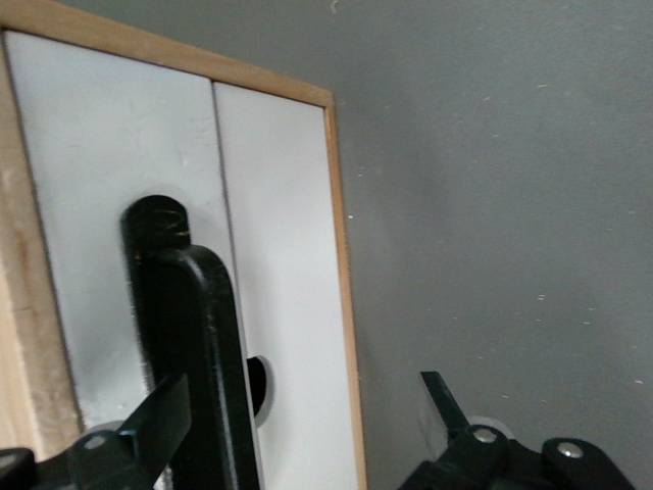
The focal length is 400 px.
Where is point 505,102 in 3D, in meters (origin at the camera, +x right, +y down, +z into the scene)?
(0.101, -0.085, 0.226)

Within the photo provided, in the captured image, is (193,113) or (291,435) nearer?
(193,113)

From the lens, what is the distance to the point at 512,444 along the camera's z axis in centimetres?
10.4

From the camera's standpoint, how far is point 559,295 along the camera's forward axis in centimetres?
22.9

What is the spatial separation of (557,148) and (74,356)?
24.6 centimetres

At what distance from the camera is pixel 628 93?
198 millimetres

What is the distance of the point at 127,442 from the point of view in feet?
0.374

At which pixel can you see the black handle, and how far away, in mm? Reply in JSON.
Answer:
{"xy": [199, 338], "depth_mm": 145}

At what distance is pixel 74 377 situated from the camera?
13.0 cm

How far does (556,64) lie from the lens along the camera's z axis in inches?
8.30

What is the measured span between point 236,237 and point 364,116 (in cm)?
13.5

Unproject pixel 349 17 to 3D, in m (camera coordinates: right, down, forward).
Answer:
(0.013, -0.156, 0.265)

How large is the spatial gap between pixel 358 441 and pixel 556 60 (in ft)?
0.952

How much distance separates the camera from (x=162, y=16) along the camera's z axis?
0.354 meters

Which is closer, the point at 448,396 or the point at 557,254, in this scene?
the point at 448,396

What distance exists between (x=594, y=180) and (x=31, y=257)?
254 mm

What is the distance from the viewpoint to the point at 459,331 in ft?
0.863

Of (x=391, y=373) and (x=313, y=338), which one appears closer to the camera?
(x=313, y=338)
